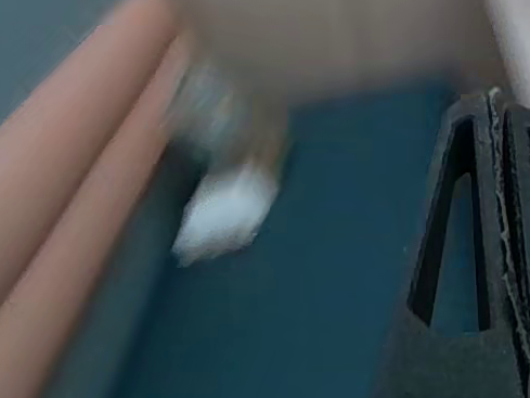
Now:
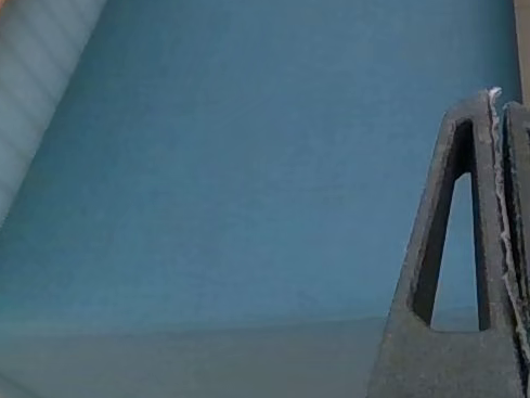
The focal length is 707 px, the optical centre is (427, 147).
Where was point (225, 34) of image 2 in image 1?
[236, 389]
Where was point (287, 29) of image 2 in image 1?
[293, 381]
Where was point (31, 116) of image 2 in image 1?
out of view
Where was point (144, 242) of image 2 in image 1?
out of view
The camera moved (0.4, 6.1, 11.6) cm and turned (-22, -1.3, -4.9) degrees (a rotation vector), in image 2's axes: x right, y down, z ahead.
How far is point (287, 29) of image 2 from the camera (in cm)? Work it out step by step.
Match in image 1: (293, 381)
Lens distortion: small
With the camera's turn undone = (293, 381) rotated by (22, 1.3, 4.9) degrees = (308, 91)
Disparity in y = 91 - 29 = 62 px
Pixels from centre = 91 - 147 = -56 px
Depth = (focal length * move down - pixels from centre * move ahead) / disparity = (707 * 6.1 - (-56) * 11.6) / 62 = (4312.7 - (-649.6)) / 62 = 4962.3 / 62 = 80.0 cm
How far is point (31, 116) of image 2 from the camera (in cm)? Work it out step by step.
Match in image 1: out of view, so can't triangulate
Estimated depth: about 74.5 cm
